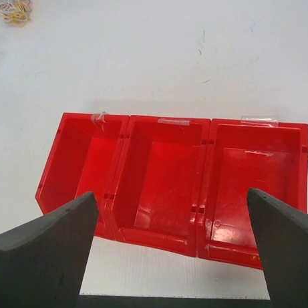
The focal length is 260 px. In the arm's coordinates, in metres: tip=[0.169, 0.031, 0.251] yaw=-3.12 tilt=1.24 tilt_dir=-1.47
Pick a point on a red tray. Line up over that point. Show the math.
Red tray: pixel (200, 157)
Where the gripper would land: (212, 230)
Offset right in the image ≈ -0.006 m
Offset up in the image ≈ 0.087 m
Image right, in the arm's axes = (cos(yaw), sin(yaw)) = (cos(-3.12), sin(-3.12)) = (-1.000, -0.022)
Image up, in the arm's axes = (-sin(yaw), cos(yaw)) = (0.022, -1.000)
Move = offset right × image right + offset up × image up = -0.006 × (-1.000, -0.022) + 0.087 × (0.022, -1.000) = (0.008, -0.087) m
Target = tip + move = (0.169, 0.031) + (0.008, -0.087) = (0.177, -0.056) m
Length of the move = √(0.008² + (-0.087)²) = 0.087 m
Lined up to begin with (within 0.02 m)? 0.087 ≥ 0.02, so no
